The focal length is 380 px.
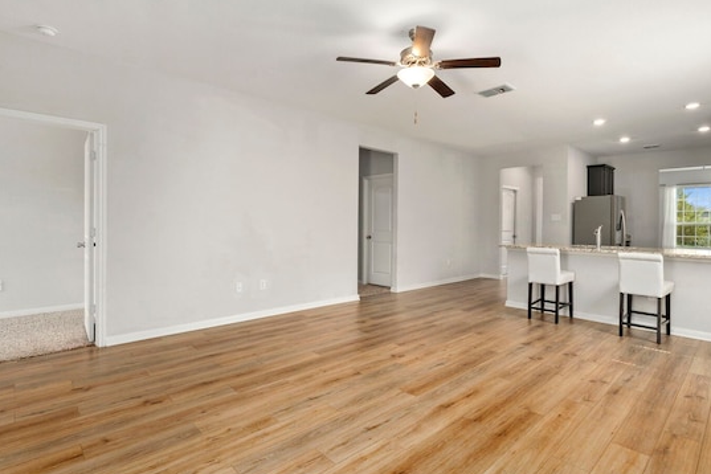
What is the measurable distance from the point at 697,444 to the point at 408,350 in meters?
2.16

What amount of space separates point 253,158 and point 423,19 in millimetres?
2762

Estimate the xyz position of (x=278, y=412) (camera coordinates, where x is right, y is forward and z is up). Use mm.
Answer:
(-488, 2554, -1136)

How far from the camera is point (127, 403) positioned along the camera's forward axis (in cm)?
273

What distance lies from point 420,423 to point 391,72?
125 inches

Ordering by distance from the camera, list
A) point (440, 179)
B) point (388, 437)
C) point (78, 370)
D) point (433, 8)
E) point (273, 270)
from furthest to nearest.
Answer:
point (440, 179), point (273, 270), point (78, 370), point (433, 8), point (388, 437)

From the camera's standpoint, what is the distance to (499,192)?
8033mm

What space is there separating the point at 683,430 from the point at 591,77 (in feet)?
10.6

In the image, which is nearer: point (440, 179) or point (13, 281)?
point (13, 281)

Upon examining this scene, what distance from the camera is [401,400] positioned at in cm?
267

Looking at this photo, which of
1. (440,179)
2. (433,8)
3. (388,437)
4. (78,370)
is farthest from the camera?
(440,179)

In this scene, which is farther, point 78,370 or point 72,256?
point 72,256

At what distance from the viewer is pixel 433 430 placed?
2.28 metres

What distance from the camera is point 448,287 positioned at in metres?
7.08

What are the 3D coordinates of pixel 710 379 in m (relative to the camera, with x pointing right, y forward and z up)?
(2.86, 2.92, -1.14)

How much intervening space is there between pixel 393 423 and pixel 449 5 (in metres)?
2.81

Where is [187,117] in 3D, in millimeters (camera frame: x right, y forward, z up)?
(-1841, 4283, 1331)

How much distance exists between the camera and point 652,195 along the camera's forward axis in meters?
7.54

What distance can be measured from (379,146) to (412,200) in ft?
4.02

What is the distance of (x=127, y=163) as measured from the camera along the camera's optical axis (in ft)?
12.9

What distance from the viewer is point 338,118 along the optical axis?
5.56m

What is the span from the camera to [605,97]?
4.29m

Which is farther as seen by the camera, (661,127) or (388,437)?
(661,127)
